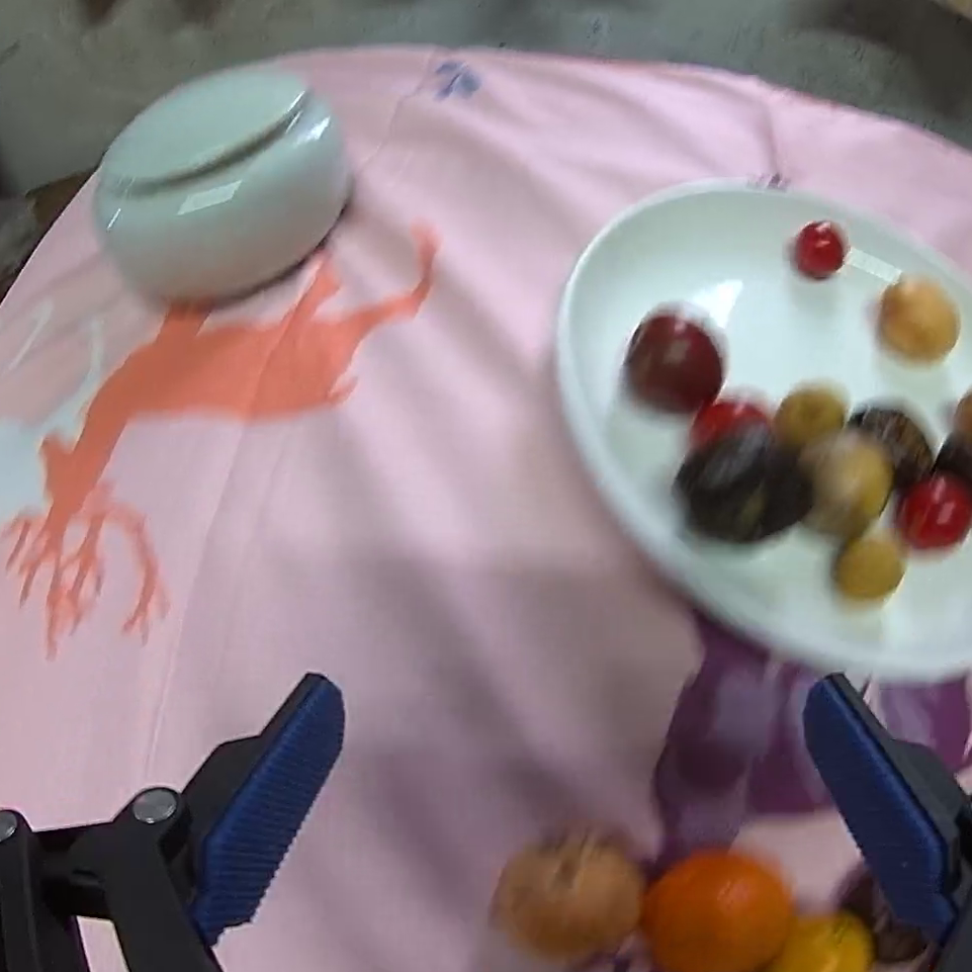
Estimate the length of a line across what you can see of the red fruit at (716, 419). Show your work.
Real size ≈ 2.8 cm
Edges: (690, 428), (763, 405)
Size in pixels = sqrt((763 - 690)^2 + (428 - 405)^2) = 77 px
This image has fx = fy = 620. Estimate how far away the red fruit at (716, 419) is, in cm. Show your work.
Depth = focal length * real size / size in pixels = 620 * 2.8 / 77 = 22.5 cm
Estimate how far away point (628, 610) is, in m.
0.213
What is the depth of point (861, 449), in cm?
20.9
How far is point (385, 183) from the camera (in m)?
0.294
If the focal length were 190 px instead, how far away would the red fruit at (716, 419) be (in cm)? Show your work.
Depth = focal length * real size / size in pixels = 190 * 2.8 / 77 = 6.9 cm
